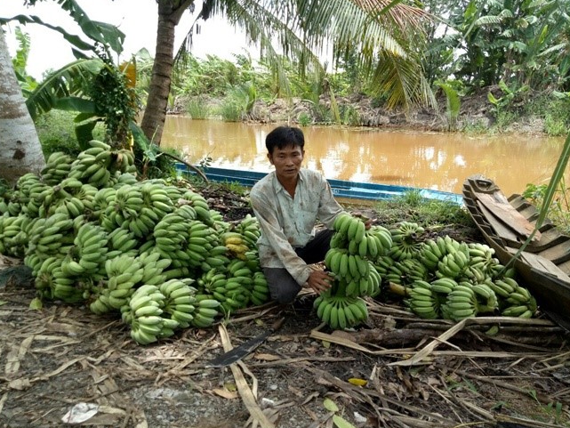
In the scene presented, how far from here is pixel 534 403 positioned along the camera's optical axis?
208 centimetres

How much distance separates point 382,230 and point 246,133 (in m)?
15.8

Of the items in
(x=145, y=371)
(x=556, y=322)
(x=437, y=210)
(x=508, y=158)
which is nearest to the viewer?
(x=145, y=371)

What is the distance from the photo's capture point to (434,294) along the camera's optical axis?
9.36ft

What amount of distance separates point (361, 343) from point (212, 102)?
23573 mm

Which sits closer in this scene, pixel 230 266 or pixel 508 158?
pixel 230 266

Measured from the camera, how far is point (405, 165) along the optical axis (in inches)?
437

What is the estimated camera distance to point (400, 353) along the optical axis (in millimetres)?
2442

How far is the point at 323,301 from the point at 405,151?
38.0ft

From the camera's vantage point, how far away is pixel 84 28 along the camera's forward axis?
532 cm

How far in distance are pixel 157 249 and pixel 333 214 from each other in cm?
133

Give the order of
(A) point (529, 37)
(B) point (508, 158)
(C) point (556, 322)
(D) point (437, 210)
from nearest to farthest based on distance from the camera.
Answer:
1. (C) point (556, 322)
2. (D) point (437, 210)
3. (B) point (508, 158)
4. (A) point (529, 37)

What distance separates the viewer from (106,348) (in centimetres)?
241

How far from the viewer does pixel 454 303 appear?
2.62m

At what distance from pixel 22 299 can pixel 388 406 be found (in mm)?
2639

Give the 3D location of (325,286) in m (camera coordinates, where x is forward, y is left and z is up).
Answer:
(2.63, -0.27, -0.49)

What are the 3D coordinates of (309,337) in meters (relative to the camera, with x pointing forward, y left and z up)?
(2.62, -0.17, -0.83)

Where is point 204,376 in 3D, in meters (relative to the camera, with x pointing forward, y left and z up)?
(2.20, 0.45, -0.91)

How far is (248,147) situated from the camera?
14.1 metres

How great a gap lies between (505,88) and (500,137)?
6.82ft

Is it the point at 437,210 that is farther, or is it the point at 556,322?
the point at 437,210

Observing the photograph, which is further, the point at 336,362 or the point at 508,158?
the point at 508,158

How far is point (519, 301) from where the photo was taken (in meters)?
2.73
